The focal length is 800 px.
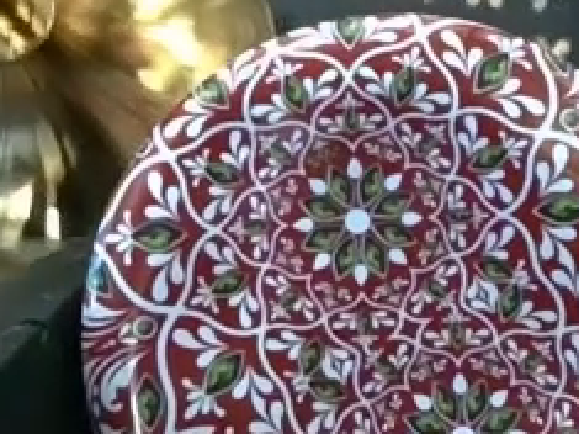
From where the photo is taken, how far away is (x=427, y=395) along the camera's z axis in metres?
0.079

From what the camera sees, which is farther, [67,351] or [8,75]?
[8,75]

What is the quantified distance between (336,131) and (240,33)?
0.044m

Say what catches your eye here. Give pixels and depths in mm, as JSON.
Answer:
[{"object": "round red-patterned holder", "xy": [405, 304], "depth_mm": 79}]

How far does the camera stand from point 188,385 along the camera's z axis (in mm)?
78

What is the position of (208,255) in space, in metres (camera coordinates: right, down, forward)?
(-0.008, 0.004, 0.078)

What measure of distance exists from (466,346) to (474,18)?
0.220 ft

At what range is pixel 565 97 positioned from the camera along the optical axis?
0.075 meters

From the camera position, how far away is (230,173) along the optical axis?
78mm

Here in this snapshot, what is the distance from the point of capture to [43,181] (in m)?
0.108

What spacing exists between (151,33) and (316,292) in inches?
1.92

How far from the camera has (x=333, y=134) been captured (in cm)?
7.7

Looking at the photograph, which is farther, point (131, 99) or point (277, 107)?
point (131, 99)

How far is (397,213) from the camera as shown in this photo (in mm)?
78

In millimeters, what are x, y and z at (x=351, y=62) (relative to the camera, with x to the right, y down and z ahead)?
(6, -15, 76)

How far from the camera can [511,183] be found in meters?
0.076
